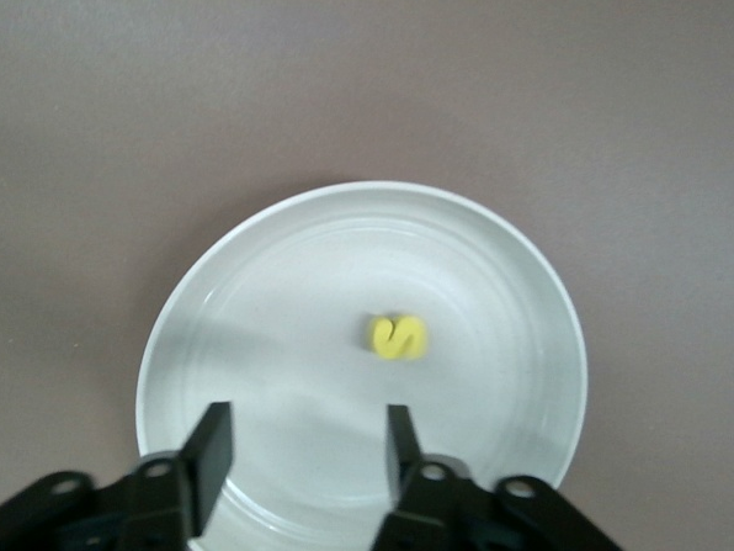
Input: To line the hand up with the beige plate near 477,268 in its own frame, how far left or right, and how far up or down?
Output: right: 2.8 inches; up: 1.9 inches
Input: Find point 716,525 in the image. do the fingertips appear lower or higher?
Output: higher
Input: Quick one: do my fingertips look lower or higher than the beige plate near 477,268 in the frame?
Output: lower
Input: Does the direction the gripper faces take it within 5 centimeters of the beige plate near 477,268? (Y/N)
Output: N
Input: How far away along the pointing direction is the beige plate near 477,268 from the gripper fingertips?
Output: 2.3 inches
